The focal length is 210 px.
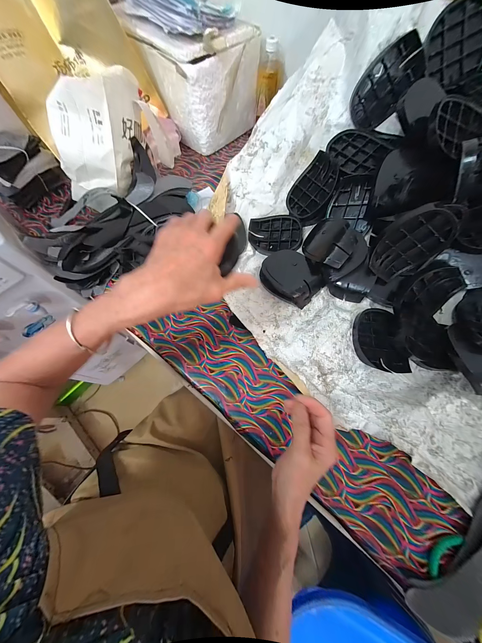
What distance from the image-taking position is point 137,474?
0.351 meters

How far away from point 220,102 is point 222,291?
65.2 cm

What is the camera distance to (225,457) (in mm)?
416

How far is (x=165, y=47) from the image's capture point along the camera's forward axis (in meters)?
0.497

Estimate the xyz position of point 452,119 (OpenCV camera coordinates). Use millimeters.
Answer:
(362, -344, 364)

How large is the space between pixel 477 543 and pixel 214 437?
0.430m

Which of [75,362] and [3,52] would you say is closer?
[75,362]

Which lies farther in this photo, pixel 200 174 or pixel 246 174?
pixel 200 174

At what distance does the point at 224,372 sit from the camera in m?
0.399

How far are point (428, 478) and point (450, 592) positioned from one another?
0.124 metres

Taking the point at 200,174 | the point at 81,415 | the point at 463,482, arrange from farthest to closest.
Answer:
1. the point at 81,415
2. the point at 200,174
3. the point at 463,482

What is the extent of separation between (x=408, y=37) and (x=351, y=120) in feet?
0.404

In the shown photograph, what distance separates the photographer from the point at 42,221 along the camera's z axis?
561mm

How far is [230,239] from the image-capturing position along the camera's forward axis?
0.819ft

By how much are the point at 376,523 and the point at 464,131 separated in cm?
66.0

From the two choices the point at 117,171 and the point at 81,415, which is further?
the point at 81,415

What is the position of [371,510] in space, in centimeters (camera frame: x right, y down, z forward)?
(20.0, 28.9, 32.6)

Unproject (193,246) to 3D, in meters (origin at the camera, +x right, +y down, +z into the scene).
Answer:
(-0.050, -0.077, 0.220)

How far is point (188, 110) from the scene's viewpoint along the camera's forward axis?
0.576 metres

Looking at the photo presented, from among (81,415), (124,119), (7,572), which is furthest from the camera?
(81,415)

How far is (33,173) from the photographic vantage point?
55.9cm

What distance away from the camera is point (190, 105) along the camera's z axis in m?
0.560

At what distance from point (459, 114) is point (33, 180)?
94.3cm
